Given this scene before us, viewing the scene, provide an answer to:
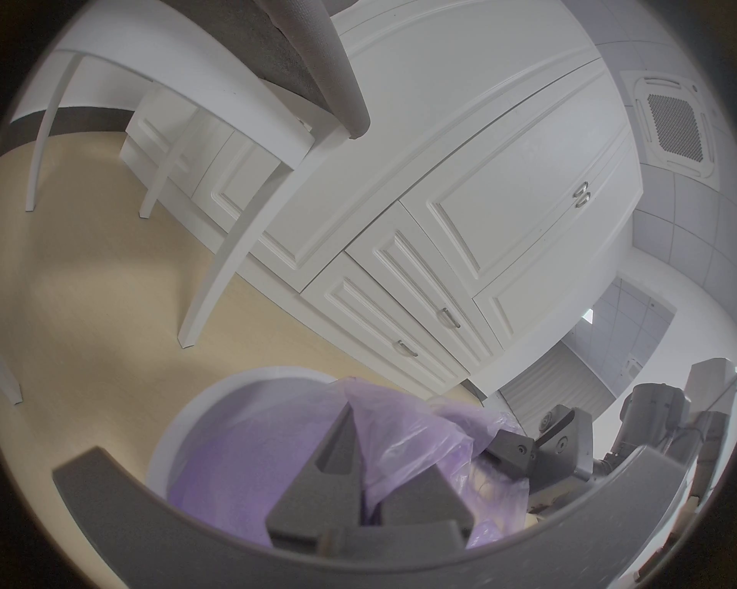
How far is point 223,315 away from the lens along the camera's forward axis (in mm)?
388

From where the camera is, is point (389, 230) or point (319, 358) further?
point (319, 358)

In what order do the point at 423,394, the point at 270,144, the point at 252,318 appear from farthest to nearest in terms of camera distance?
the point at 423,394 > the point at 252,318 > the point at 270,144

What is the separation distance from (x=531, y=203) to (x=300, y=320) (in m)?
0.806

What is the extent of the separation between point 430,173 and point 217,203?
534mm

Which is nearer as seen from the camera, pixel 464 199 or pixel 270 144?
pixel 270 144

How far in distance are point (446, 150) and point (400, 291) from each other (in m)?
0.390

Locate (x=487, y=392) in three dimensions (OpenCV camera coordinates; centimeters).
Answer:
(139.9, 113.9, 198.4)

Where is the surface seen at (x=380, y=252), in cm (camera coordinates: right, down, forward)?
(3.1, -11.1, 50.6)

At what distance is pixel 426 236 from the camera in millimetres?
494

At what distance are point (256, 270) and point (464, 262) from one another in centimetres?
59.5

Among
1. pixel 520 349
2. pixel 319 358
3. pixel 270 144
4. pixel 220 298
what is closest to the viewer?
pixel 270 144

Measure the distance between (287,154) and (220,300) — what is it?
0.399 m

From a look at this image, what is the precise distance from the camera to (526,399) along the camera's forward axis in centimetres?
452.8

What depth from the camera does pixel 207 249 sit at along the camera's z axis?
0.459m

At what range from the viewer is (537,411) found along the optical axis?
160.04 inches

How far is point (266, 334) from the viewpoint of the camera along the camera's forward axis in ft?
1.512

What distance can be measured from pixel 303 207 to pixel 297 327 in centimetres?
34.3

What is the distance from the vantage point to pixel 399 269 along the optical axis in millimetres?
534

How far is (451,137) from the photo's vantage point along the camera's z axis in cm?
37.8

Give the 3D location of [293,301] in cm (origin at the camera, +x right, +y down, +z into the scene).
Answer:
(-21.9, 1.7, 56.4)

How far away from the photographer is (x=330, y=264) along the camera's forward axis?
1.682 feet
